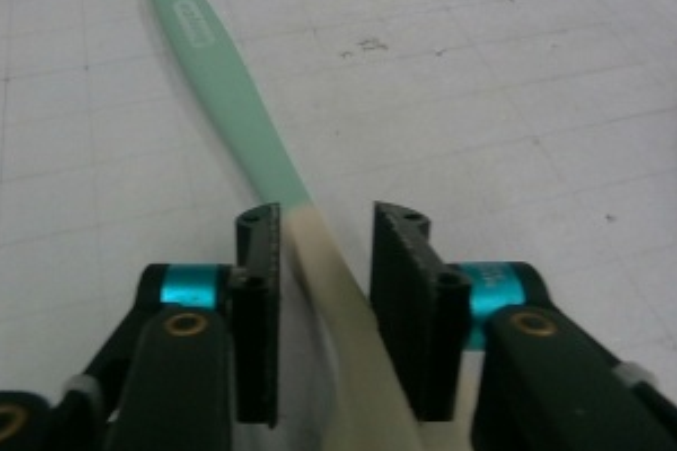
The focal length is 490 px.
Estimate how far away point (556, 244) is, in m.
0.118
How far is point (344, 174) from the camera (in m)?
0.129
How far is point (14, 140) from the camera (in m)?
0.135
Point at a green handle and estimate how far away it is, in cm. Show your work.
Pixel: (208, 57)
Endpoints: (202, 102), (248, 79)
Size in pixels = √((248 − 202)² + (102 − 79)²) = 51 px
Actual size ≈ 1.5 cm
Depth = focal length × actual size / size in pixels = 490 × 1.5 / 51 = 14.4 cm
